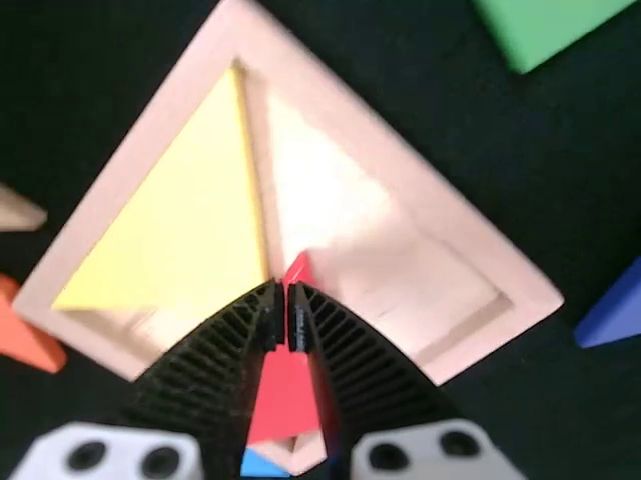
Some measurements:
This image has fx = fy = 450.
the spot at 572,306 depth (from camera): 14.7 cm.
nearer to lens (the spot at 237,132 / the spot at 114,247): The spot at 237,132.
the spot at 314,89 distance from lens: 11.5 cm.
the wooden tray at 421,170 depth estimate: 12.2 cm.
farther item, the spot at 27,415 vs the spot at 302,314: The spot at 27,415.
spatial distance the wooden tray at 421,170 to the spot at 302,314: 5.0 cm.
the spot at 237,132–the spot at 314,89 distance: 2.3 cm.
